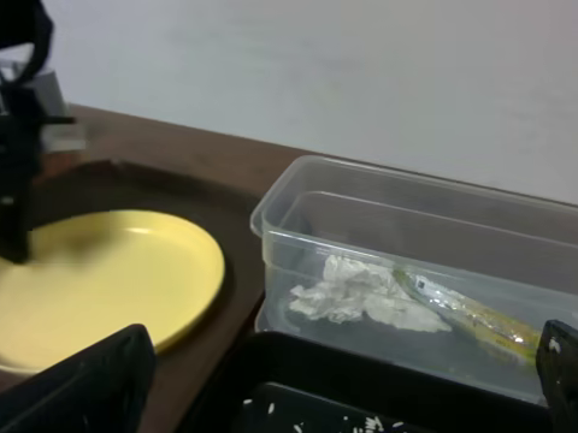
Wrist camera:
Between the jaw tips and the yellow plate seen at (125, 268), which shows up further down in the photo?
the jaw tips
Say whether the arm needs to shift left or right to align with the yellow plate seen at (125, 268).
left
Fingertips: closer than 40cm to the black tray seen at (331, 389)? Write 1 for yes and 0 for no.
1
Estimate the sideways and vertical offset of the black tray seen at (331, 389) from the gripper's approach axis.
left 0.4cm and down 14.0cm
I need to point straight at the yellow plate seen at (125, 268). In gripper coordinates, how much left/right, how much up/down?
left 18.6cm and down 11.3cm
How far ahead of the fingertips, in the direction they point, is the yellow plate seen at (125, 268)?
21.6cm
